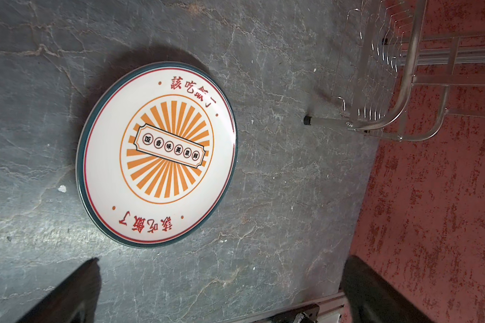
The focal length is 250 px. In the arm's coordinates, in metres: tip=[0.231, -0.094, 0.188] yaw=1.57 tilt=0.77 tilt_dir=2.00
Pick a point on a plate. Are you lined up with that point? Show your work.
Plate: at (157, 140)
Where the gripper would land, going straight down: (99, 166)
Offset right in the image ≈ 0.059 m
Offset up in the image ≈ 0.012 m
Image right, in the arm's axes = (cos(yaw), sin(yaw)) = (cos(1.57), sin(1.57)) = (0.001, 1.000)
Image up, in the arm's axes = (-sin(yaw), cos(yaw)) = (-1.000, 0.001)
Move = offset right * image right + offset up * image up = 0.059 * (0.001, 1.000) + 0.012 * (-1.000, 0.001) = (-0.012, 0.059) m
Goal = tip + move = (0.231, -0.094) + (-0.012, 0.059) = (0.219, -0.035) m
Distance to move = sqrt((-0.012)^2 + 0.059^2) = 0.060 m
Lined up (within 0.02 m)? 0.060 >= 0.02, so no
